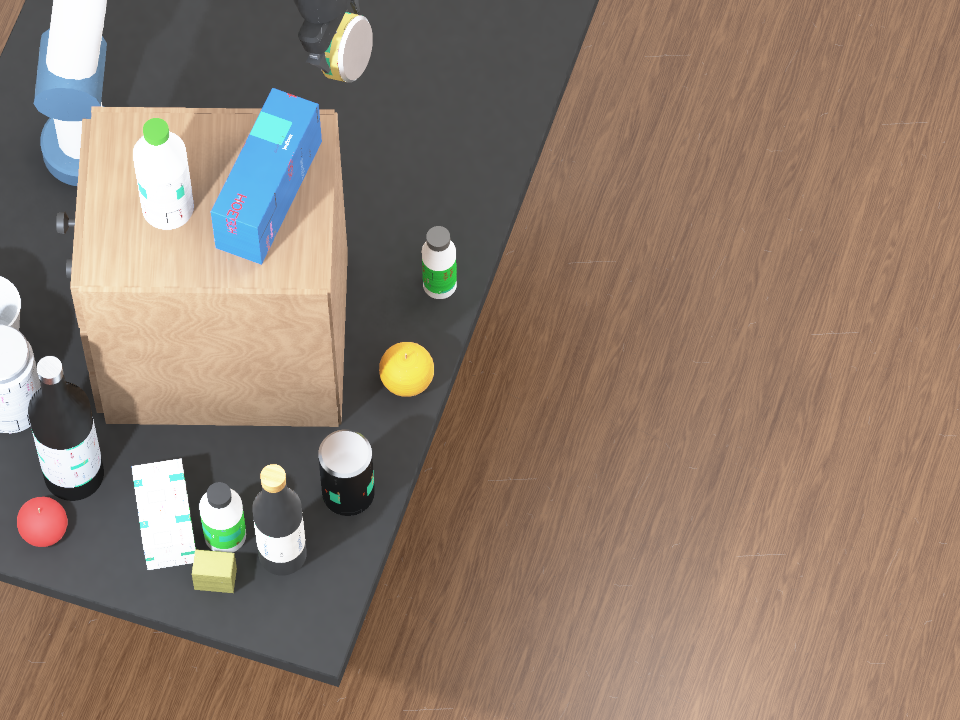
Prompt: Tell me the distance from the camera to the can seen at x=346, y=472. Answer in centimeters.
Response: 488 cm

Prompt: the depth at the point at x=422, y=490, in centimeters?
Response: 572 cm

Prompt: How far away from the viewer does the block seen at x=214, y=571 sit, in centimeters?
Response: 490 cm

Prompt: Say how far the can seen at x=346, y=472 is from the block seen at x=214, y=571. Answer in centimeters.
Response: 20 cm

